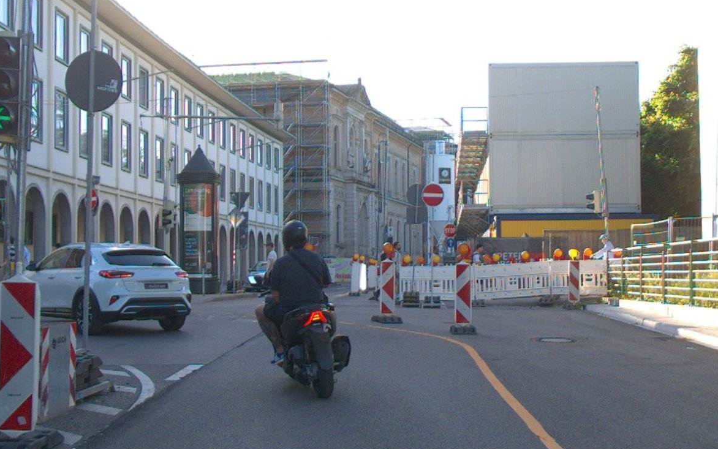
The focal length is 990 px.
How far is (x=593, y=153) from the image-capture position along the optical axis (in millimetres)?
39358

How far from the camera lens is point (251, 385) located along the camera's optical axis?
10522 mm

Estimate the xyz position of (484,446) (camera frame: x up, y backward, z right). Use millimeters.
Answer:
(-1592, -7391, 942)

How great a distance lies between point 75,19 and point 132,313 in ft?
87.0

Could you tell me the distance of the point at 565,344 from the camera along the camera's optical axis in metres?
15.1

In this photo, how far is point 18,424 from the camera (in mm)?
7125

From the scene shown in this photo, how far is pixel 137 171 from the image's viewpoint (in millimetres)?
47479

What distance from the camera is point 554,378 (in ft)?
36.7

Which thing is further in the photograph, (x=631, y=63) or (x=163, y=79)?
(x=163, y=79)

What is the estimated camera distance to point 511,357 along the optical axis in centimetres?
1331

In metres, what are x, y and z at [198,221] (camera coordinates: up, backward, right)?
(0.12, -37.87, -6.09)

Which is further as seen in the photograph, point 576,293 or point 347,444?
point 576,293

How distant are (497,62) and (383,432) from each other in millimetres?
33114

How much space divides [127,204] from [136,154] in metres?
2.60

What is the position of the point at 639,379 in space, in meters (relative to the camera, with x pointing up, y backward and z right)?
(-1.67, -11.00, 3.17)

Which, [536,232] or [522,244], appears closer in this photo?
[522,244]

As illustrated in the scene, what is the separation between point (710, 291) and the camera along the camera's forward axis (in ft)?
63.9

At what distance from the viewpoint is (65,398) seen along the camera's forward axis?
28.6ft

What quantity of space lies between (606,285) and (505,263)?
9.51 ft

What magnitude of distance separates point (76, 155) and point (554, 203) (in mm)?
19057

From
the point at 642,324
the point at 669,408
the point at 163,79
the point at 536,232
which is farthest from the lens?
the point at 163,79

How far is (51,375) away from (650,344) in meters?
9.92

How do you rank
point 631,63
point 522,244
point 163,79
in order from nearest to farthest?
point 522,244 < point 631,63 < point 163,79
